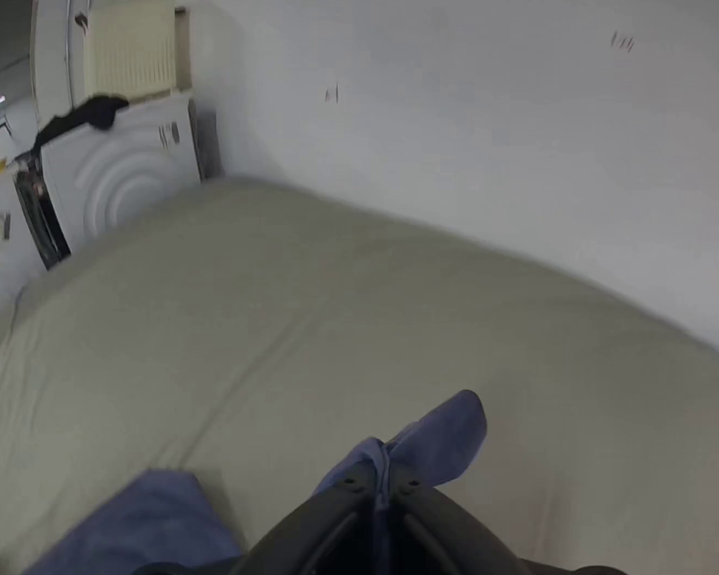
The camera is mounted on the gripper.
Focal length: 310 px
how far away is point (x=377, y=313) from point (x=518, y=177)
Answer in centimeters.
Roughly 42.5 cm in a straight line.
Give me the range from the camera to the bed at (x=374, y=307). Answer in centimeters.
Its depth is about 42.1 cm.
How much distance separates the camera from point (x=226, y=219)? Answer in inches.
It's about 28.0 in away.
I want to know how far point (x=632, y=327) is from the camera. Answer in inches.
I'd say 14.7 in.
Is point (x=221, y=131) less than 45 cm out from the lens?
No.
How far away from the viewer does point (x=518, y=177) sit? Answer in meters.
It's roughly 0.560 m from the lens.
